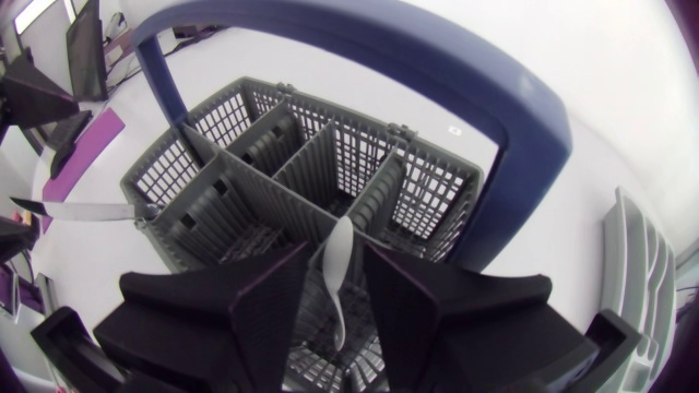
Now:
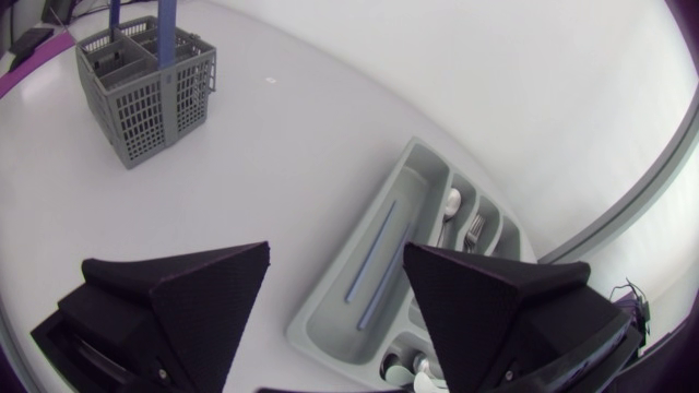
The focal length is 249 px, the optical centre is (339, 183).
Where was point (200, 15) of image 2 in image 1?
[282, 42]
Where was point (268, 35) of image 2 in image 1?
hidden
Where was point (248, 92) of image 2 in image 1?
hidden
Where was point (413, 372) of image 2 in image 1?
out of view
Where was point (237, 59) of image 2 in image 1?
[390, 103]
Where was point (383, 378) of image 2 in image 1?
out of view
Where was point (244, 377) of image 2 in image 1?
out of view
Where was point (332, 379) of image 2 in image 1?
out of view
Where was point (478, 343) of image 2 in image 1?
on the gripper
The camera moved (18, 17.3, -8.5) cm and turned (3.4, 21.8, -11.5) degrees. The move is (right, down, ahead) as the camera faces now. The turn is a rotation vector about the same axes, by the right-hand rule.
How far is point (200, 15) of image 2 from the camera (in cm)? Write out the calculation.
Match in image 1: (282, 42)
Lens distortion: too large to triangulate
Depth by eye ≈ 56.5 cm
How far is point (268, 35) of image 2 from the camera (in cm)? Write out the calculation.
Match in image 1: hidden, so can't triangulate
Depth by eye ≈ 59.5 cm
